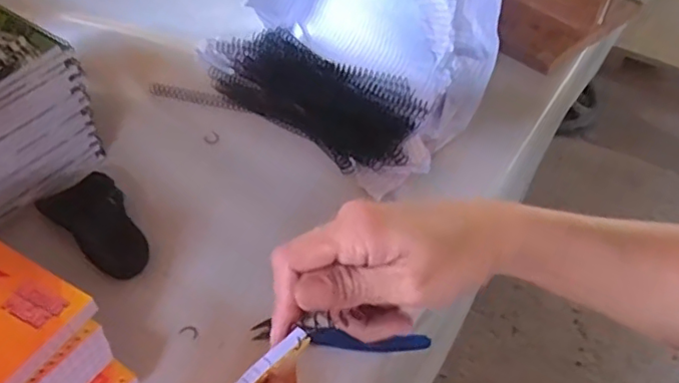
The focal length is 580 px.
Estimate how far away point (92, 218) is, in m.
0.473
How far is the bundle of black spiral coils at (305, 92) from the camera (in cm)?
59.7
